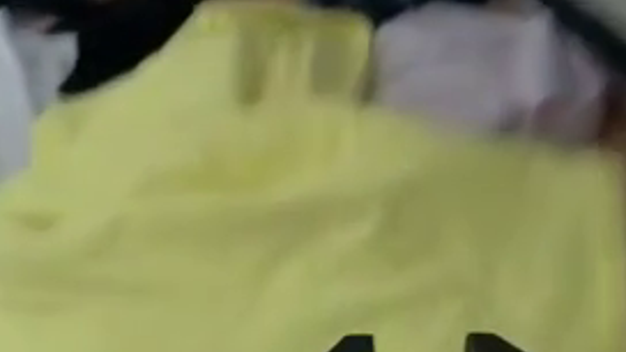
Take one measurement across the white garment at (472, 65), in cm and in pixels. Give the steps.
True span ~ 11.9 cm
Edge pixels: (376, 50), (603, 86)
Span in the image = sqrt((603 - 376)**2 + (86 - 50)**2) = 230 px
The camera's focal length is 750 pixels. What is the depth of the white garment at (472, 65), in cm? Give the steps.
Depth = focal length * true span / span in the image = 750 * 11.9 / 230 = 38.8 cm
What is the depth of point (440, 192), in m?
0.275
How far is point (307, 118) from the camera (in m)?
0.320
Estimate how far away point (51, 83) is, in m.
0.545
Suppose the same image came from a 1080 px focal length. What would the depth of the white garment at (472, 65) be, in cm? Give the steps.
Depth = focal length * true span / span in the image = 1080 * 11.9 / 230 = 55.9 cm
